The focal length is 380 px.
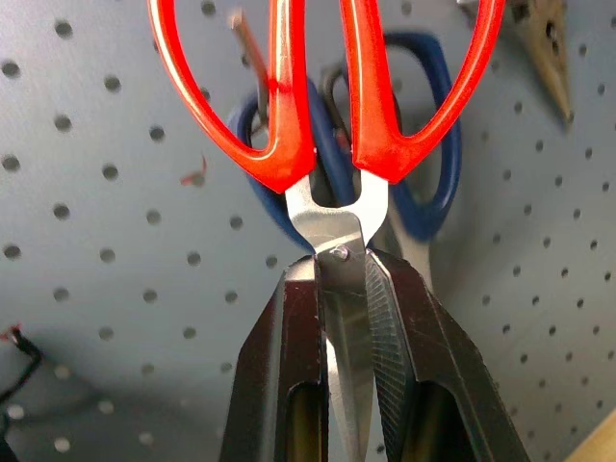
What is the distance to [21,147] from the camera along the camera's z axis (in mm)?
148

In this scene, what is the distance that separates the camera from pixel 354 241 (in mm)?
100

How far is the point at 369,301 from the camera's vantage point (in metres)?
0.096

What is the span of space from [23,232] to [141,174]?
0.053 metres

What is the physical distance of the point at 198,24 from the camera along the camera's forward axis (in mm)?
154

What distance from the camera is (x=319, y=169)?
0.362 feet

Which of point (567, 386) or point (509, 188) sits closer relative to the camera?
point (509, 188)

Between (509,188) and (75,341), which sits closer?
(75,341)

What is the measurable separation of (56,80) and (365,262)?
13.9 centimetres

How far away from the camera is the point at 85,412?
17.3 cm

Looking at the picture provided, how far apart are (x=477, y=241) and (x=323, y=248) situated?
13.6cm

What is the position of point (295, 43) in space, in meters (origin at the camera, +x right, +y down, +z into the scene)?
(-0.002, -0.045, 0.089)

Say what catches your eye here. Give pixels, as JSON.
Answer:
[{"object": "hook", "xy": [252, 58]}]

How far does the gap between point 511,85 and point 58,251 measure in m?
0.224

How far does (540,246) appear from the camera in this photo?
215mm

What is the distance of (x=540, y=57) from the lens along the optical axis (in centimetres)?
18.5

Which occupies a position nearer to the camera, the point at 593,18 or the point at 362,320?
the point at 362,320

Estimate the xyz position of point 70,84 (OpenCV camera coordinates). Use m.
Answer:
(-0.092, -0.059, 0.147)
